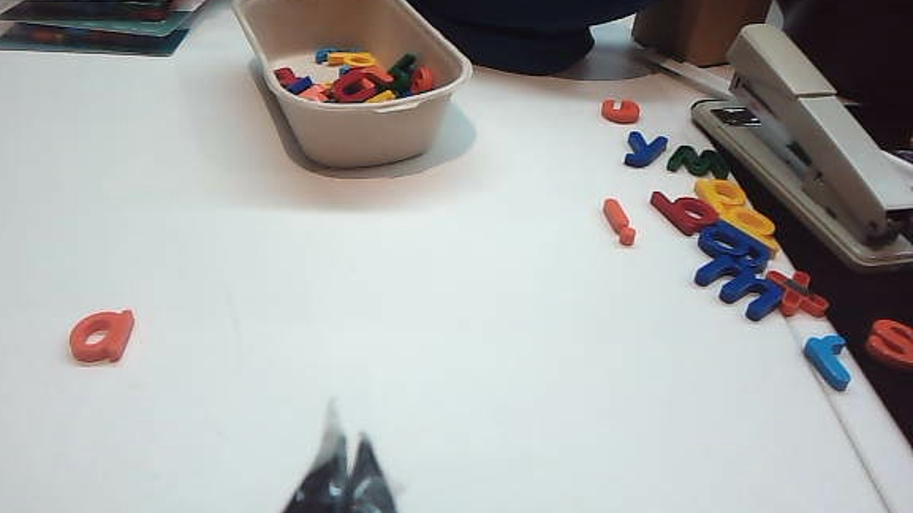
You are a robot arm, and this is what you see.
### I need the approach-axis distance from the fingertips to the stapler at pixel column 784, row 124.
About 0.292 m

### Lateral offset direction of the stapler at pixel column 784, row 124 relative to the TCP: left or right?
Right

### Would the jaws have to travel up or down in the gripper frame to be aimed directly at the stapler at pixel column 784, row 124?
Down

